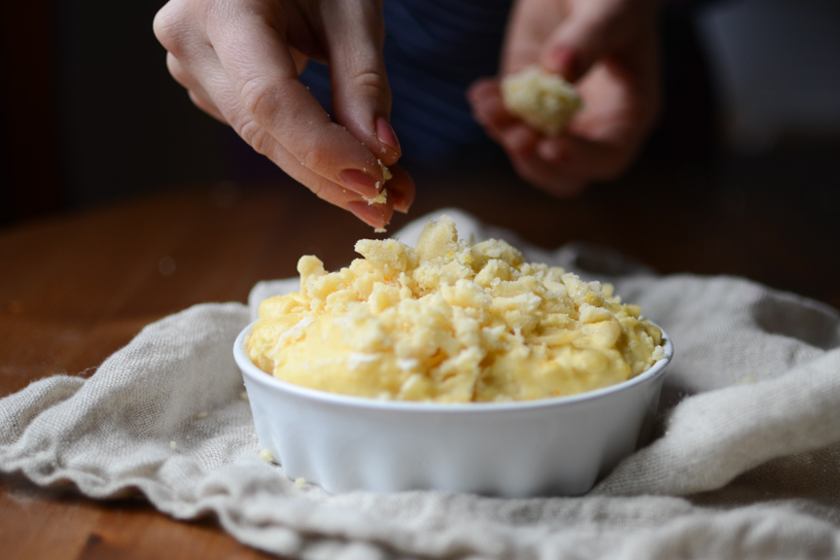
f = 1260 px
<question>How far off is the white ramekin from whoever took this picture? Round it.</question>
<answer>0.35m</answer>
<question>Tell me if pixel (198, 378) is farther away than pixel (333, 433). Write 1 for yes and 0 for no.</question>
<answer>1</answer>
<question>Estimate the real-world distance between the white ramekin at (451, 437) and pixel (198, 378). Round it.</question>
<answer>0.12m</answer>
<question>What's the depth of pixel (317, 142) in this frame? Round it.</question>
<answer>0.40m</answer>
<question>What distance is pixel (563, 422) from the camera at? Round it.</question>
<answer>0.36m</answer>
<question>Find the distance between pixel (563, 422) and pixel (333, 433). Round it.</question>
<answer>0.07m</answer>
